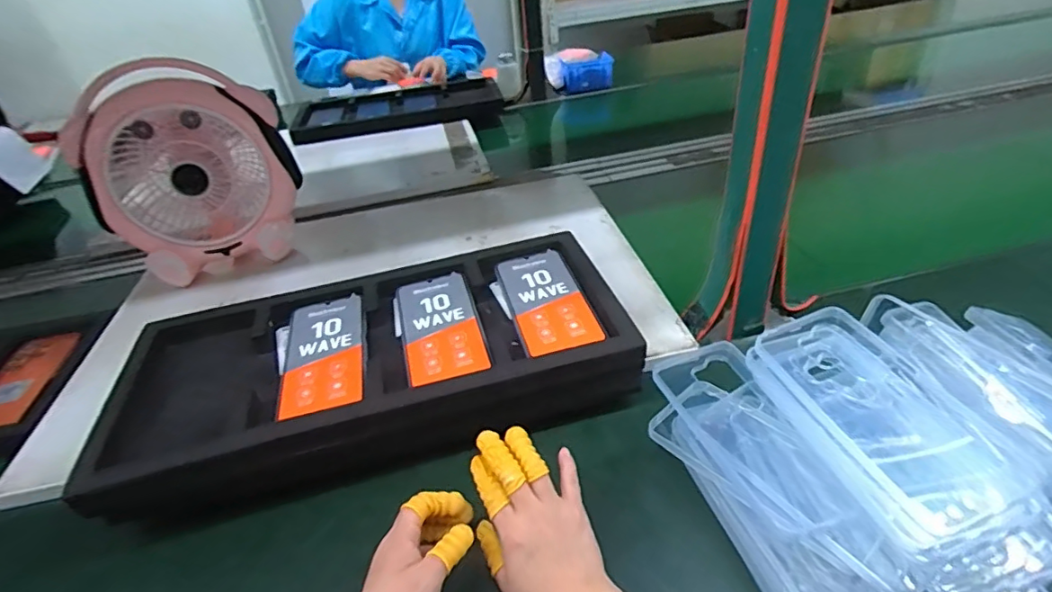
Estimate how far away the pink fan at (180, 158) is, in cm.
76.1
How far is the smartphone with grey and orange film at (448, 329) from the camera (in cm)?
56.1
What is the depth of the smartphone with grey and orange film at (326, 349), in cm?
54.1
